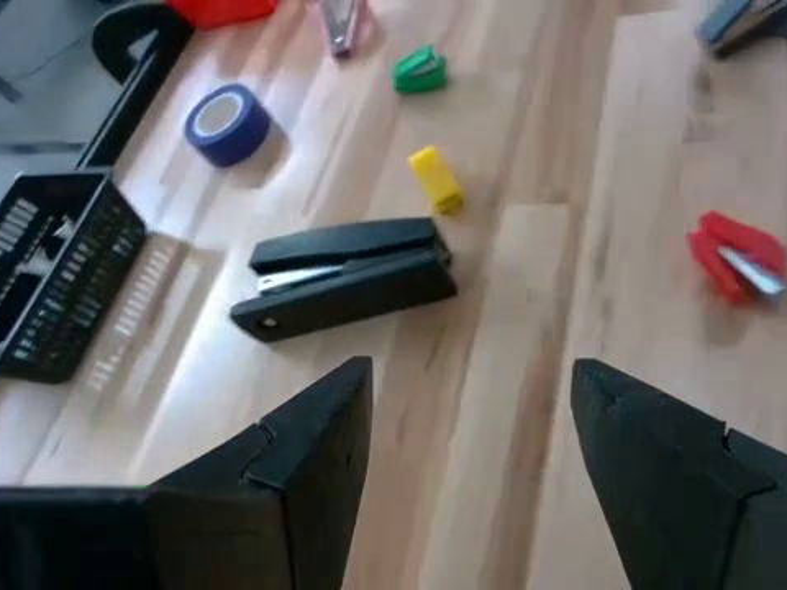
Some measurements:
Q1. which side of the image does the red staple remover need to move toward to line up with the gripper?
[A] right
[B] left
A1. B

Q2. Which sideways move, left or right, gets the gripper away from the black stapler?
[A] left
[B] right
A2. B

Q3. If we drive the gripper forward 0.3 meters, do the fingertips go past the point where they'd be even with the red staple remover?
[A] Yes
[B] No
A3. A

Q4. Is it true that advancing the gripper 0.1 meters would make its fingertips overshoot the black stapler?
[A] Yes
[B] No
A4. B

